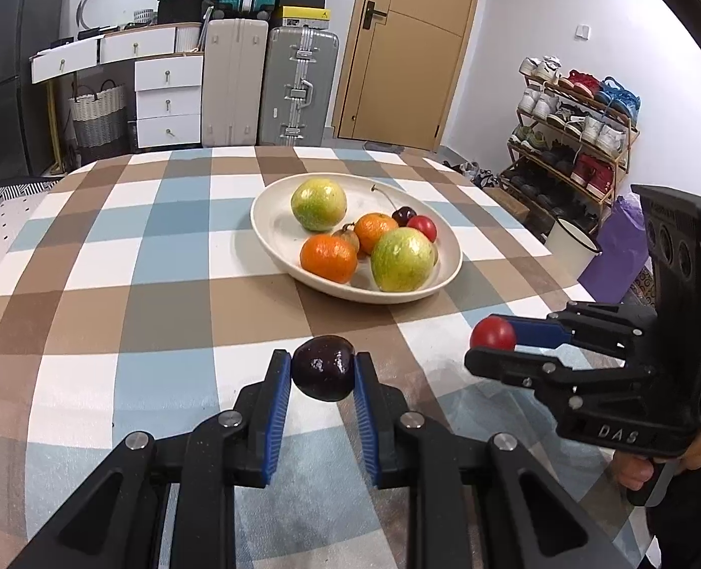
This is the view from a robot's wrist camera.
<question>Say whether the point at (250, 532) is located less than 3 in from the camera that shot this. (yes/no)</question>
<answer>no</answer>
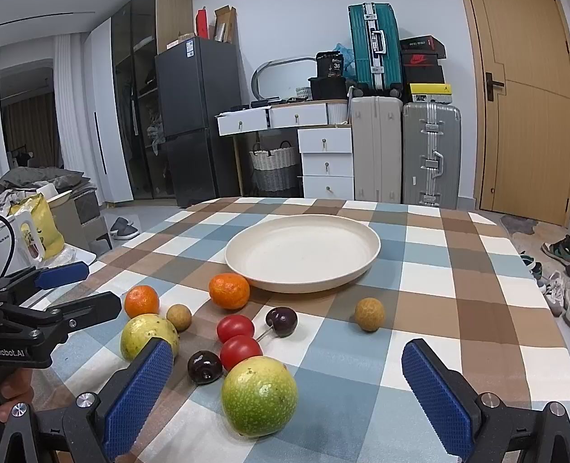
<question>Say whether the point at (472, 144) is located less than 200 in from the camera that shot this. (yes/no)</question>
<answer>yes</answer>
